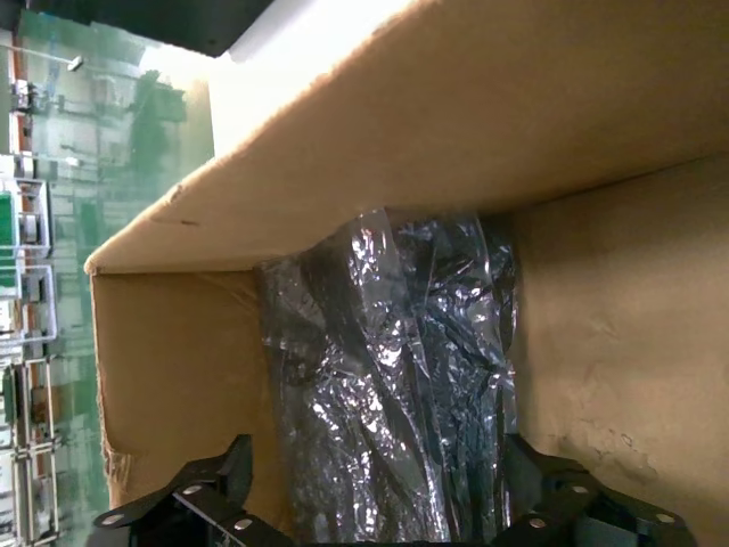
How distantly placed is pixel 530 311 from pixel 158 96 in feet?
10.65

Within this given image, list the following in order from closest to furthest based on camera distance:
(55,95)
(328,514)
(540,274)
(540,274) < (328,514) < (55,95)

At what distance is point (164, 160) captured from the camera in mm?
2857

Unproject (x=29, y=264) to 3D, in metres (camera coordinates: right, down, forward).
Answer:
(-4.307, -0.084, 5.729)

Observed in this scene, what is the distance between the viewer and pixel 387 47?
0.08 meters

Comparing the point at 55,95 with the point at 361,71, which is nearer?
the point at 361,71

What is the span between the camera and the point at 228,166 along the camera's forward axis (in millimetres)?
127

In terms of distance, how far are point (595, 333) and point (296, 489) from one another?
0.677 ft

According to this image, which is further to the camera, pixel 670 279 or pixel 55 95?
pixel 55 95

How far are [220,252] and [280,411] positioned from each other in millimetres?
122

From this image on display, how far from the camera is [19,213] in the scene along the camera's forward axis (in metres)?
5.70

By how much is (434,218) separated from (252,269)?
0.465 feet

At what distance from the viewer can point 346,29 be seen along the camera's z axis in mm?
324

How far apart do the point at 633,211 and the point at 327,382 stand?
0.585 feet

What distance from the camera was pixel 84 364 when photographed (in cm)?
458.6

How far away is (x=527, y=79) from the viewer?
100 mm

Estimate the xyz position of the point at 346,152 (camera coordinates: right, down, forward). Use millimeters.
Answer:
(-4, -34, 127)

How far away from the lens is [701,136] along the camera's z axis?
14.8 centimetres

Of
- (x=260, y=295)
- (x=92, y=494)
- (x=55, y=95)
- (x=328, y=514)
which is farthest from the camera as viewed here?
(x=55, y=95)

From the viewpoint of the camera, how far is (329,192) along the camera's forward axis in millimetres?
161

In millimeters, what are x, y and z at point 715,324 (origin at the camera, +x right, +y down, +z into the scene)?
(137, 20, 171)

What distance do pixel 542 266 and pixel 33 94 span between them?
7970 mm

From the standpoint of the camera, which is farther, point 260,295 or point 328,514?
point 260,295
